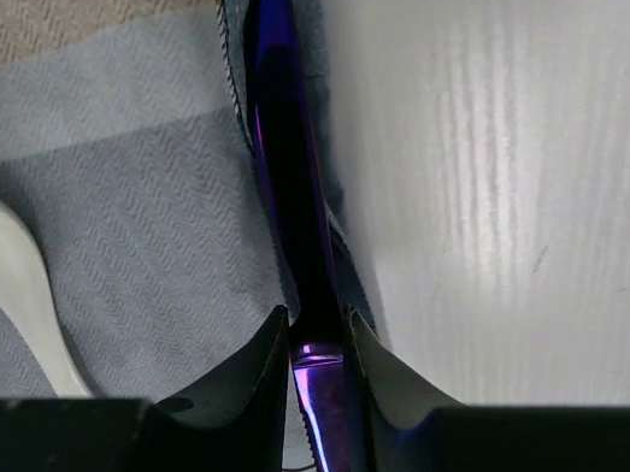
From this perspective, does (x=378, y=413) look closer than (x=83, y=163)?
Yes

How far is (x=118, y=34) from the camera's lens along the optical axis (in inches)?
5.31

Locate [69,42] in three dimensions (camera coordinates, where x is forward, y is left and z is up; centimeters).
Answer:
(13.8, 7.0, 5.5)

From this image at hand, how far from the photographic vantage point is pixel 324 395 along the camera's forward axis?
15.7cm

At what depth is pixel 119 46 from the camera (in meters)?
0.136

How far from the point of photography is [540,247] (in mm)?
153

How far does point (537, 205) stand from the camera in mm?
147

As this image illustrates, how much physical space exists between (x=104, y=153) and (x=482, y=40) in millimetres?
117

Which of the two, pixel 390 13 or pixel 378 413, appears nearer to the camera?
pixel 378 413

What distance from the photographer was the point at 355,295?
16.7 cm

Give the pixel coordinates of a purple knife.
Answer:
[286,147]

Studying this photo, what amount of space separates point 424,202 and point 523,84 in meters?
0.043

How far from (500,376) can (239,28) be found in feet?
0.490

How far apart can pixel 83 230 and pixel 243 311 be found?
61 mm

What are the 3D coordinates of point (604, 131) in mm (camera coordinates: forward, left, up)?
(136, -84, 30)

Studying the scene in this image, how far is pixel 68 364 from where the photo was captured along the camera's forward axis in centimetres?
18.9

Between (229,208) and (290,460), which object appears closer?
(229,208)

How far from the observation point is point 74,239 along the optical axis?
164 mm
